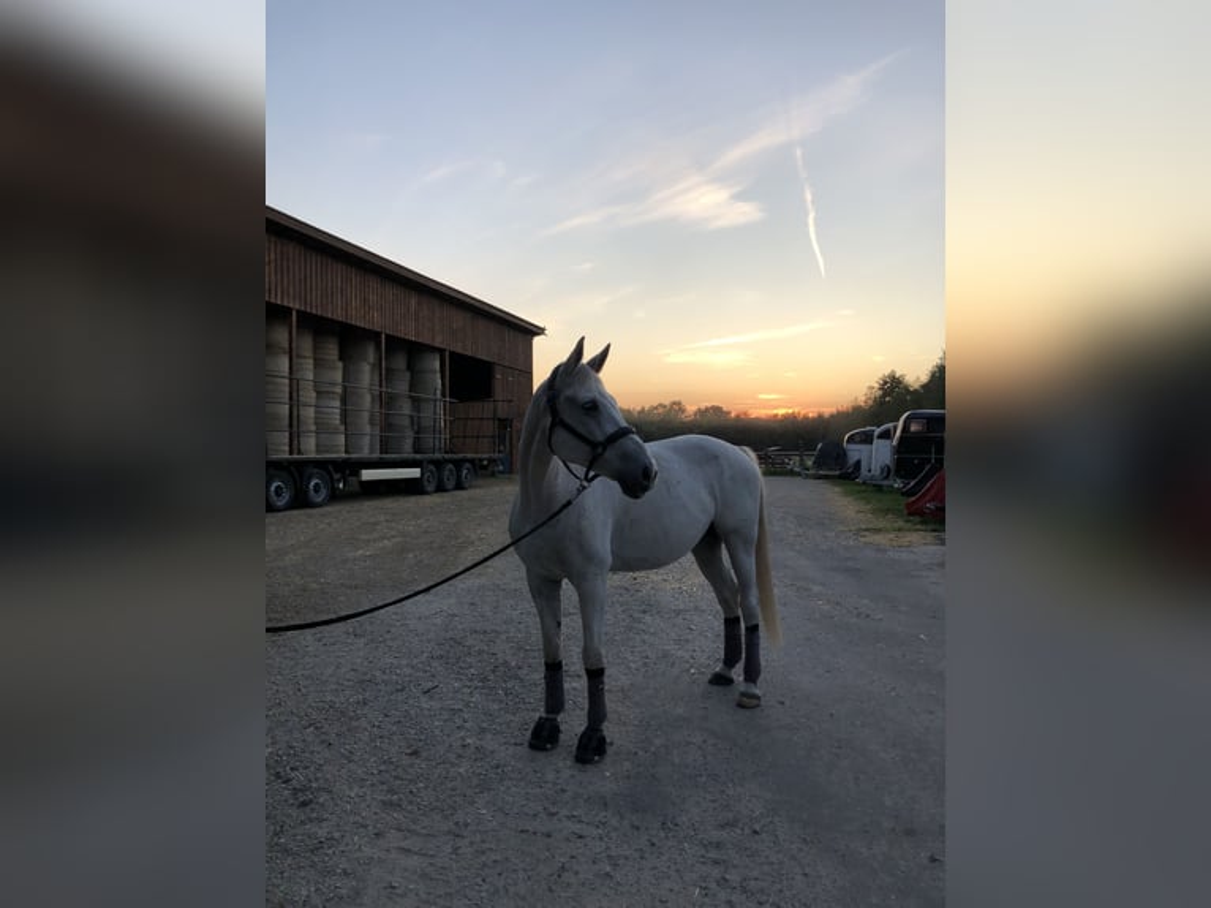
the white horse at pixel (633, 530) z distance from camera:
3.95 m.
